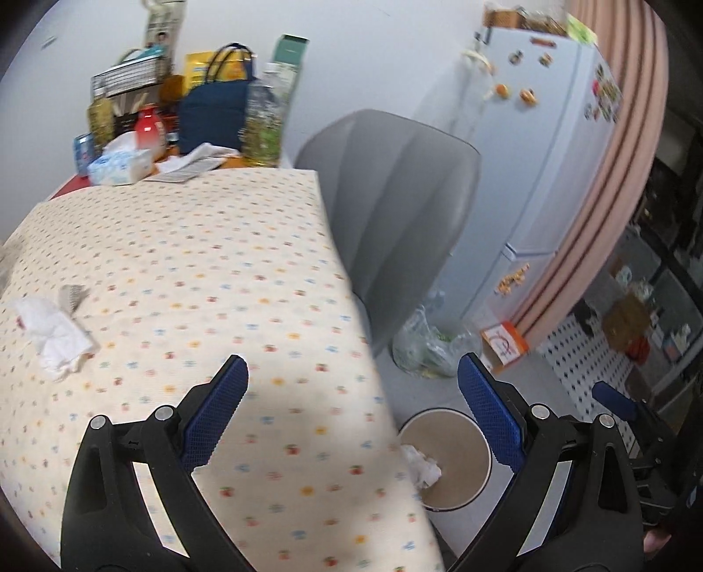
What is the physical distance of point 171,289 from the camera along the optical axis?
9.14 inches

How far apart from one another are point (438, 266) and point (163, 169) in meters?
0.61

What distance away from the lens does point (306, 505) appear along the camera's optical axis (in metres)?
0.13

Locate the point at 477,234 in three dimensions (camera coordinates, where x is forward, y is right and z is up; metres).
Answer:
(0.993, 0.507, 0.188)

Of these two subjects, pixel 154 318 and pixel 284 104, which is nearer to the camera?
pixel 154 318

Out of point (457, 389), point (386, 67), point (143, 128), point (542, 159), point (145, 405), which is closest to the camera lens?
point (145, 405)

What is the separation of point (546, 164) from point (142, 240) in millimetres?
1037

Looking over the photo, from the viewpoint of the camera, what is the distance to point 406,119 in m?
0.60

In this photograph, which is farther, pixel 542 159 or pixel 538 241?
pixel 538 241

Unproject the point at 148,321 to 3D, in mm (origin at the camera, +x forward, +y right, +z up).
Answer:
(198, -188, -37)

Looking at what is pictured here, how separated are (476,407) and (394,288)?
49.6cm

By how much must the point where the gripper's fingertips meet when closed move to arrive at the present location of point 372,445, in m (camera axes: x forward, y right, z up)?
(0.041, 0.016, -0.085)

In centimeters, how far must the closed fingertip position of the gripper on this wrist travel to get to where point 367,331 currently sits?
51.3

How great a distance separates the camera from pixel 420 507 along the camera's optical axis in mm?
139

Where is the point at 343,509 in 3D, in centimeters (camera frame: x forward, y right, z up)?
(13.0, -0.5, -14.9)

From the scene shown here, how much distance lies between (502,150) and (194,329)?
1.04 metres

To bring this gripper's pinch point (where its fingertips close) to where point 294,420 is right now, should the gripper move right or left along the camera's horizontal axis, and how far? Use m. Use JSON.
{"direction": "left", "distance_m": 0.041}

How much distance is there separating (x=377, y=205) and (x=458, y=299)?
69.1 cm

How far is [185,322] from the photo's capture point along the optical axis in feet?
0.69

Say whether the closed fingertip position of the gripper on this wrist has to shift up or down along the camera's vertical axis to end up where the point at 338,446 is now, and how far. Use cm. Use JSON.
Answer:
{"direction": "down", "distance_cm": 8.2}

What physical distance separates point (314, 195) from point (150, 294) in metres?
0.34

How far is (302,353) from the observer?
220 mm

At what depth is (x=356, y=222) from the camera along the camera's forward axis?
2.237 ft

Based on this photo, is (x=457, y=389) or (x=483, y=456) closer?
(x=483, y=456)

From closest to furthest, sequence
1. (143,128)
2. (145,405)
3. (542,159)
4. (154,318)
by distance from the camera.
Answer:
(145,405) < (154,318) < (143,128) < (542,159)

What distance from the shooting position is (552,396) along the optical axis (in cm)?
107.5

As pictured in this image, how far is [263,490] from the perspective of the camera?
130 mm
